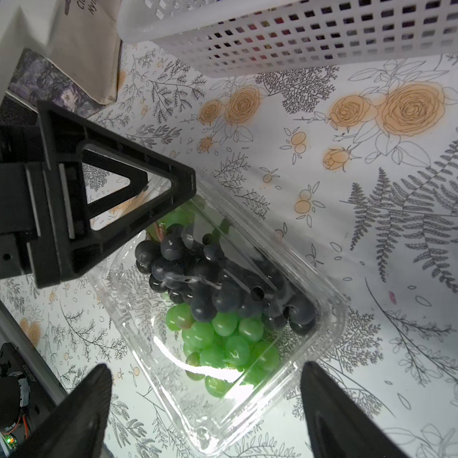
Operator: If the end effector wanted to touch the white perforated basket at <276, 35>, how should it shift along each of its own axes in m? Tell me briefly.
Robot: 0.056m right, 0.125m up and 0.178m forward, gripper frame.
